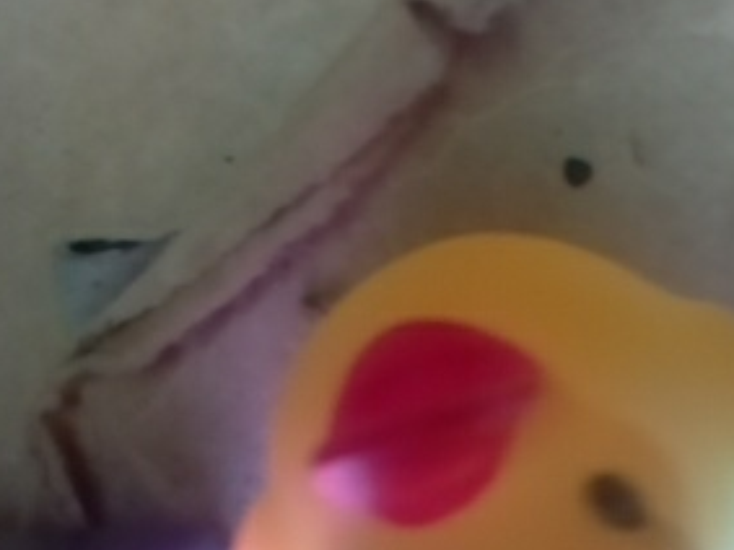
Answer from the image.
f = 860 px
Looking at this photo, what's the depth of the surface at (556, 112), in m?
Approximately 0.063 m
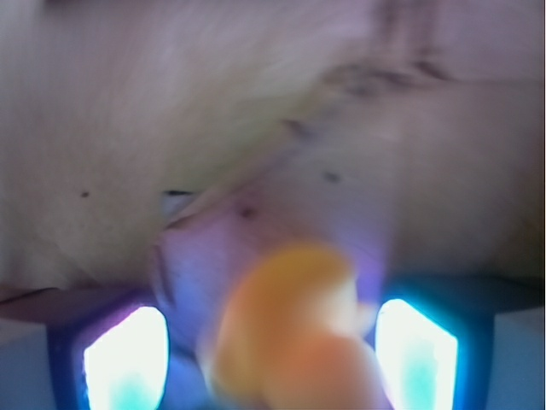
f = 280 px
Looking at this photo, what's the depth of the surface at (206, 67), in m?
Approximately 0.062 m
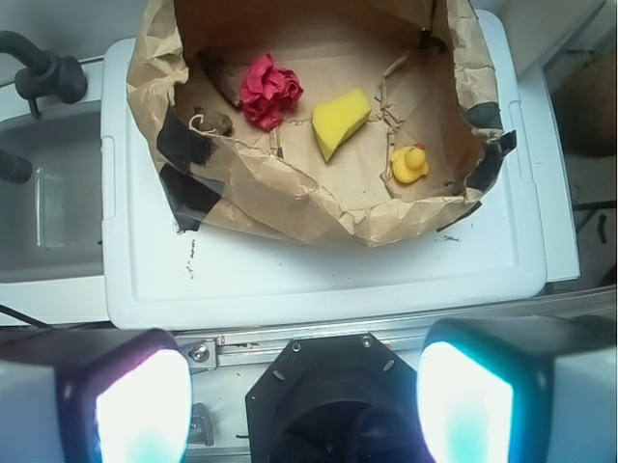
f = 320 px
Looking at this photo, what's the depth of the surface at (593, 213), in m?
Approximately 0.287 m
